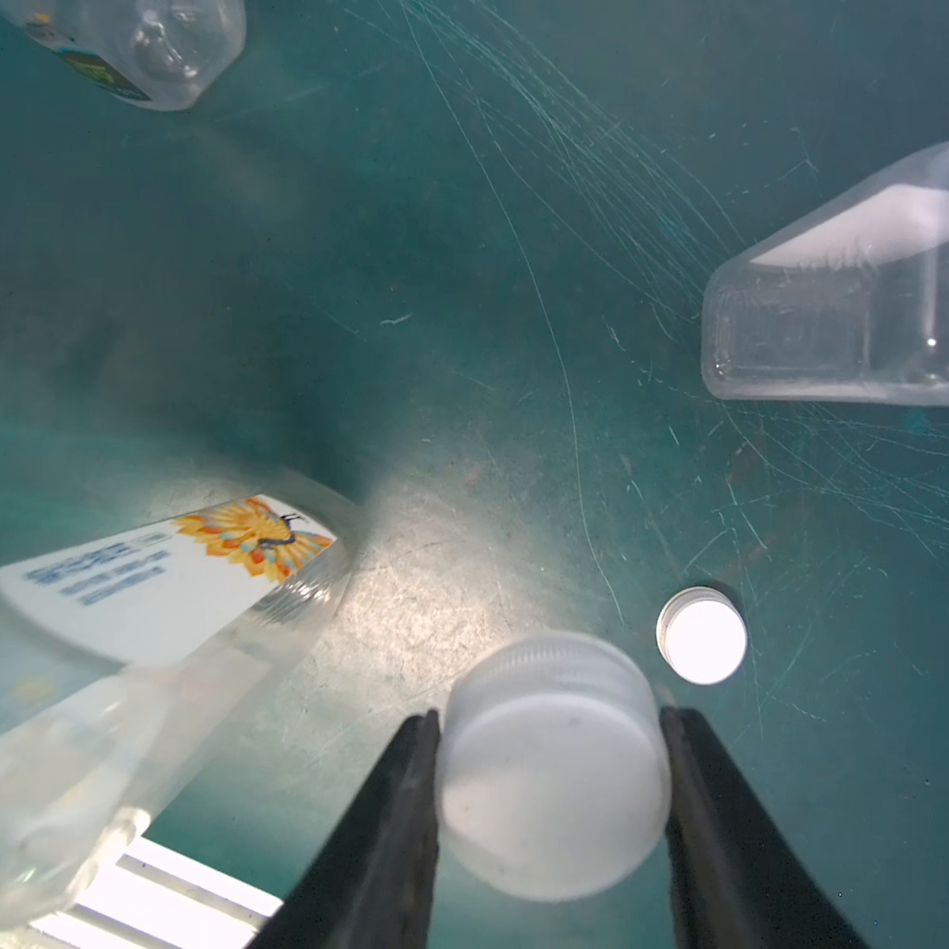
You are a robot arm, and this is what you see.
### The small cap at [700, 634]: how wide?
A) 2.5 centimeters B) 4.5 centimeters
B

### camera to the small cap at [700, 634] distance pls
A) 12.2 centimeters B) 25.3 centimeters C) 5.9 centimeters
B

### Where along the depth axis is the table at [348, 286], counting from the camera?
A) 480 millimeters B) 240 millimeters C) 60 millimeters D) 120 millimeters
B

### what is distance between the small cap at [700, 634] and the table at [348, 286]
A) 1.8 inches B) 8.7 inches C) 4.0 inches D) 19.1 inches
B

